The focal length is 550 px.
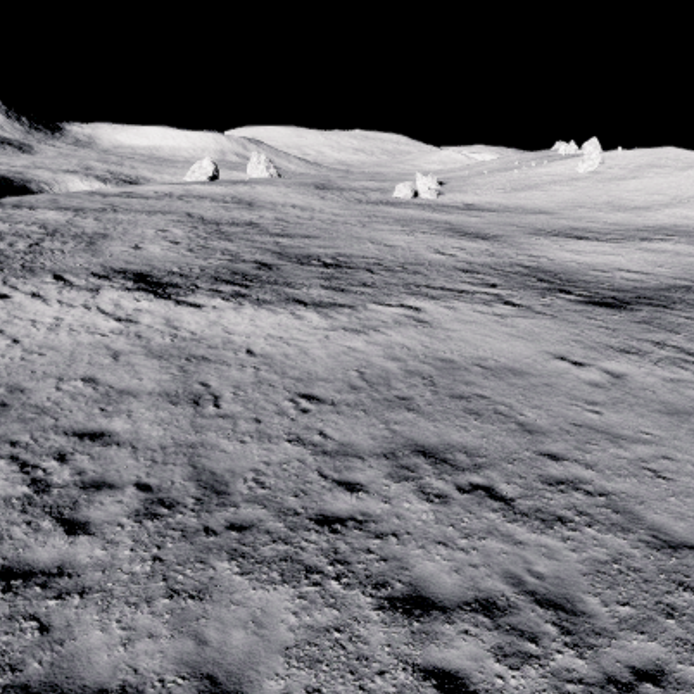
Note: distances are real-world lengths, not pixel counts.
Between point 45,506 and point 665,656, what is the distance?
9012 millimetres

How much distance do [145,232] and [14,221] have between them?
8.37 m

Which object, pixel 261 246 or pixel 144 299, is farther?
pixel 261 246

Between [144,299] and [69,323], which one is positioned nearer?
[69,323]

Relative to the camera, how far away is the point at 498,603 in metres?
6.75

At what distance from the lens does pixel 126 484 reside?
9675 mm

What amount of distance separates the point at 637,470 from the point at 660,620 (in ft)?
13.3

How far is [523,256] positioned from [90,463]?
31.8 m

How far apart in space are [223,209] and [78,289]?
112ft

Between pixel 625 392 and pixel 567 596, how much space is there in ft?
27.7

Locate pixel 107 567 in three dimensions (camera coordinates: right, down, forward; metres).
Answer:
(-3.14, 2.96, 7.69)

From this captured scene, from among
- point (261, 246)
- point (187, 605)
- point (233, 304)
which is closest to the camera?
point (187, 605)

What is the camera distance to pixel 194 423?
1189 centimetres

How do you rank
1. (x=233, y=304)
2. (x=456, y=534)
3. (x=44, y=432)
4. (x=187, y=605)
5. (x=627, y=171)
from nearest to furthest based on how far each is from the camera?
(x=187, y=605)
(x=456, y=534)
(x=44, y=432)
(x=233, y=304)
(x=627, y=171)

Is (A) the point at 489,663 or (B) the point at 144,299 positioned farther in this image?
(B) the point at 144,299

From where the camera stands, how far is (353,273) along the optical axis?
93.8ft

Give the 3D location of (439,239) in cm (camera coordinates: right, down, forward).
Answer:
(731, -823, 4268)

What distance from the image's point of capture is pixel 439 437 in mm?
11248

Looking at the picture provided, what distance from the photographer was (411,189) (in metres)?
75.2

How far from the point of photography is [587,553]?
762 cm

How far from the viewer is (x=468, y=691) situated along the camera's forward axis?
5.55 metres

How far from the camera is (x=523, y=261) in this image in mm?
34471

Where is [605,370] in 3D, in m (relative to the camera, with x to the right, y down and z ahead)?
(7.60, 0.68, 15.32)
